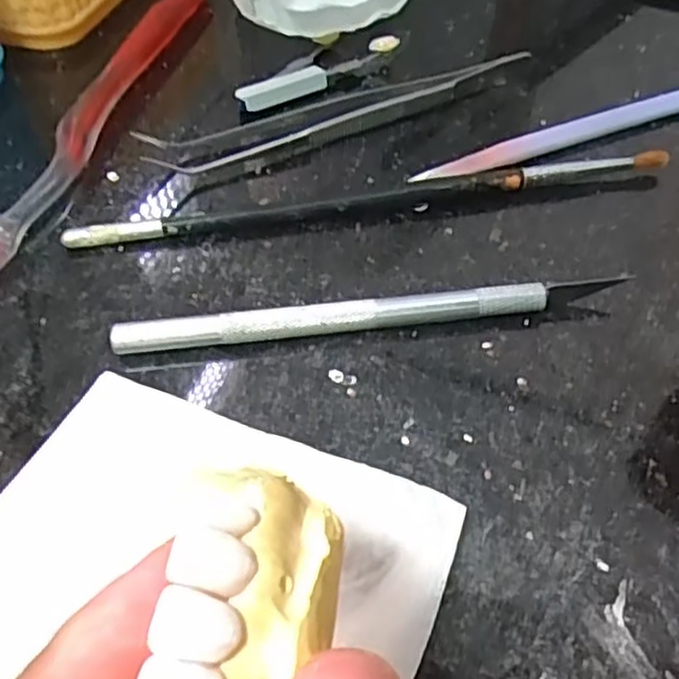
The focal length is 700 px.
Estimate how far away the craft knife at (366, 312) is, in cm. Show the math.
Edges: (109, 335), (623, 283)
Actual span parallel to the image plane ≈ 13.9 cm
Span in the image = √((623 − 109)² + (335 − 283)²) = 517 px
Depth = focal length × actual span ÷ span in the image = 700 × 13.9 ÷ 517 = 18.8 cm
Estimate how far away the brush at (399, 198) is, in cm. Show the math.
Edges: (61, 245), (668, 163)
Actual span parallel to the image plane ≈ 19.1 cm
Span in the image = √((668 − 61)² + (245 − 163)²) = 613 px
Depth = focal length × actual span ÷ span in the image = 700 × 19.1 ÷ 613 = 21.8 cm
